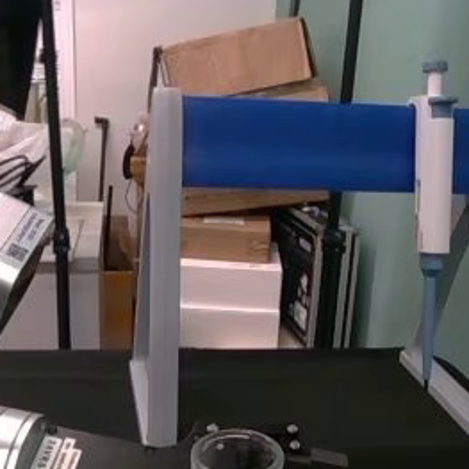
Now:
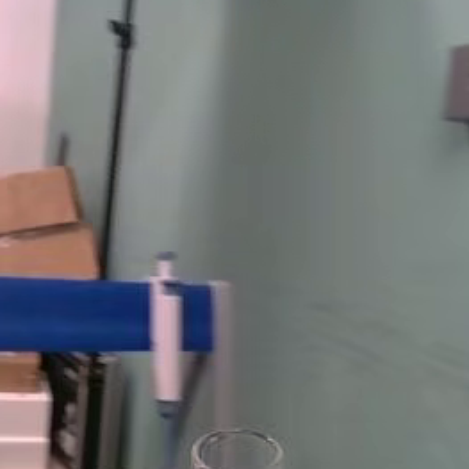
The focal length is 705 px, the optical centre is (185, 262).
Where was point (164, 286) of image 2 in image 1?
[433, 106]
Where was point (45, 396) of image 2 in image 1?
[277, 267]
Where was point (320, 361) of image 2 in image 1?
out of view
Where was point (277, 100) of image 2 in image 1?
out of view
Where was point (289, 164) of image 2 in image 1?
out of view
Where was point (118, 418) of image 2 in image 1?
[354, 292]
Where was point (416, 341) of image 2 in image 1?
out of view
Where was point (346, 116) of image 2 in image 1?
out of view
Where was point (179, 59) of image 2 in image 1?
out of view
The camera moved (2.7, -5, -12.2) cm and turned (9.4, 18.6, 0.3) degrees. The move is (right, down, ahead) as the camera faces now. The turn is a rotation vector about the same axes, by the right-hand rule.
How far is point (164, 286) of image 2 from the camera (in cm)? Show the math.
Match in image 1: (433, 106)
Lens distortion: small
With the camera's turn undone = (433, 106) rotated by (-9.4, -18.6, -0.3) degrees = (191, 230)
Parallax in y = 230 − 286 = -56 px
Pixels from centre = 230 − 262 = -32 px
Depth = (focal length × move down − pixels from centre × move ahead) ÷ parallax = (705 × (-5) − (-32) × (-12.2)) ÷ (-56) = (-3525 − 390.4) ÷ (-56) = -3915.4 ÷ (-56) = 69.9 cm
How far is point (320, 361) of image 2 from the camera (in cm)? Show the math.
Match in image 1: out of view, so can't triangulate
Depth ≈ 110.8 cm
